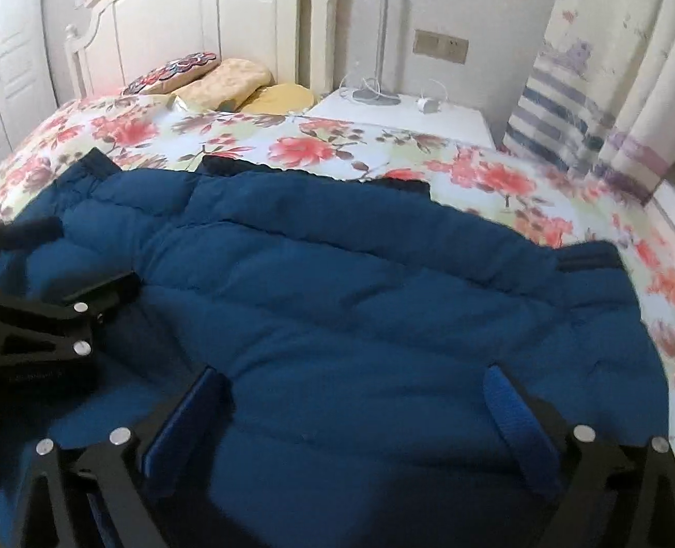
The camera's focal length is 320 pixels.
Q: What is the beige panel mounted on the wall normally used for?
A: Supplying electrical power
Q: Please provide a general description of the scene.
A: A dark blue quilted item lies across a bed with a floral cover, and black gripper parts with blue pads are visible in the foreground. Behind it are a pale headboard, several cushions or pillows, and a white bedside surface. A patterned curtain hangs on the right.
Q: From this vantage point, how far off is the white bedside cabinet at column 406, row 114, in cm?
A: 80.8 centimetres
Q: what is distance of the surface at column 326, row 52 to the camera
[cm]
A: 87.5 centimetres
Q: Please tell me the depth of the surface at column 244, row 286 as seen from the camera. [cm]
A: 13.5 centimetres
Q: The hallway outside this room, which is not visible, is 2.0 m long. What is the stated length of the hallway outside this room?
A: 2.0 m
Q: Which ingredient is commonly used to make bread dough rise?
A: Yeast
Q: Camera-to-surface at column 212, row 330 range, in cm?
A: 12.3 centimetres
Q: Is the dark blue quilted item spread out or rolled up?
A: It is spread out over the bed.
